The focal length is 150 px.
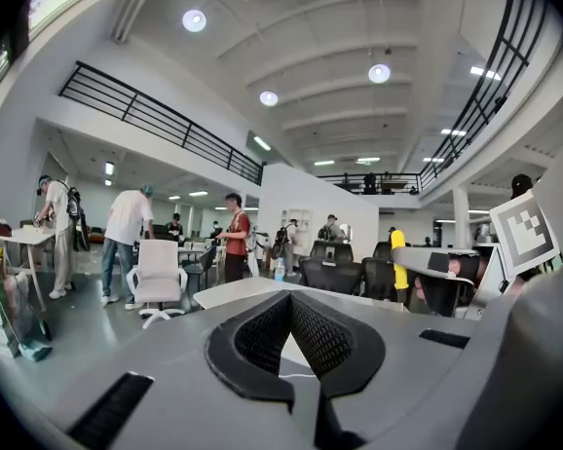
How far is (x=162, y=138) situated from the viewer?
2.38 metres

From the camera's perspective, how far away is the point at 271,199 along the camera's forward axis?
4.86 meters

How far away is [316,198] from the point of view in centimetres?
423.8

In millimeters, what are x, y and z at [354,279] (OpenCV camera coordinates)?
(572, 435, 1064)

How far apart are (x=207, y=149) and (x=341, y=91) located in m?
4.64

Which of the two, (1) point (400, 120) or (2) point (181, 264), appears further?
(1) point (400, 120)

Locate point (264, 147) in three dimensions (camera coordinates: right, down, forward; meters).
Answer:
(-0.743, -3.298, 5.786)

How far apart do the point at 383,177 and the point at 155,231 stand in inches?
283.50

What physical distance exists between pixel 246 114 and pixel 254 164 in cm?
177.9

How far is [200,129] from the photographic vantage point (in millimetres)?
3149

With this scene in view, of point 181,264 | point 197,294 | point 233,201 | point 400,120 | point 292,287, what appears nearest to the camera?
point 197,294

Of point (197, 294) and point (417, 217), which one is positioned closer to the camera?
point (197, 294)

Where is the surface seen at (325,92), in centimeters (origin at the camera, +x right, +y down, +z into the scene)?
(146.7, -448.0, 376.5)

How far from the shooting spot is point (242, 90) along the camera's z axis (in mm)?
3788

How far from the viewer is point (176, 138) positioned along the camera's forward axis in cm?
277.2

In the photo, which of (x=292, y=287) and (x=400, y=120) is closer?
(x=292, y=287)

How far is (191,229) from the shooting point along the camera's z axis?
6.54m

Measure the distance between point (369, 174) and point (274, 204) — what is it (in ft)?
12.75

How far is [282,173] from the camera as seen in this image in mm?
4828

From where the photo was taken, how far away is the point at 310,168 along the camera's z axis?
775.8 centimetres

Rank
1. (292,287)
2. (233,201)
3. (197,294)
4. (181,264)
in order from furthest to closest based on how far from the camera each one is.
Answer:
(181,264) > (233,201) > (292,287) > (197,294)

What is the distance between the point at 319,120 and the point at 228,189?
4.40 m

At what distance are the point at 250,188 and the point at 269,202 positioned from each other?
0.81 m
